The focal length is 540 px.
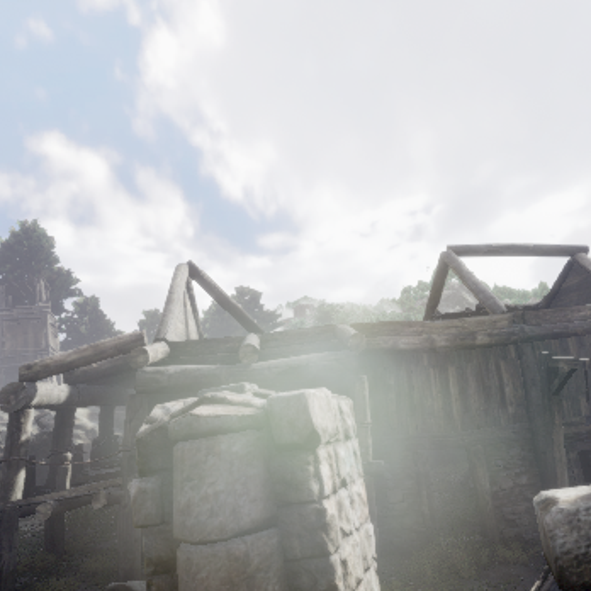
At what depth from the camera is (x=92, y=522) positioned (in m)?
15.1

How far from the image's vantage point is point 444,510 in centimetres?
1549

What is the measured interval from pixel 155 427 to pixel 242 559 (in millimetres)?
1115

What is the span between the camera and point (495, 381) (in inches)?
533

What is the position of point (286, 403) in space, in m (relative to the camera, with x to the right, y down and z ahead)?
(-0.05, 0.70, 3.45)

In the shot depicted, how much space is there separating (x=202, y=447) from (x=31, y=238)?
50.2 meters

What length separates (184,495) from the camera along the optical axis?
131 inches

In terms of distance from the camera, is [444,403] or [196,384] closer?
[196,384]

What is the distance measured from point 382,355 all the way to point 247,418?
34.6ft

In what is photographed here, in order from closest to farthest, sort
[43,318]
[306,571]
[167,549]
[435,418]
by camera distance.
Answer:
1. [306,571]
2. [167,549]
3. [435,418]
4. [43,318]

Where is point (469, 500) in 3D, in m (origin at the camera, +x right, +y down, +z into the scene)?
(5.53, 6.54, 16.41)

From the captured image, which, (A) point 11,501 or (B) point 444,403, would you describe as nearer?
(A) point 11,501

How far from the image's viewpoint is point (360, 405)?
1107 cm

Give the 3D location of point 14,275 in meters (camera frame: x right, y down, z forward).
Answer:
(-22.74, -1.33, 46.82)

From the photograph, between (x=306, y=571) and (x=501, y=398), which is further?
(x=501, y=398)

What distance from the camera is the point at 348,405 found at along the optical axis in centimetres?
449

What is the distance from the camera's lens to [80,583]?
1085 centimetres

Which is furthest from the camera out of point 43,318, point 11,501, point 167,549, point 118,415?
point 43,318

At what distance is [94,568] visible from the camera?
1186cm

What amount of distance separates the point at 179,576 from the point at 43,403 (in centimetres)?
971

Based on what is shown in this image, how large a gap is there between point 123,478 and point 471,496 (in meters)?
11.2

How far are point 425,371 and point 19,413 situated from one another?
9.11 m

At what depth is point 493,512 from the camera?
12.7 m
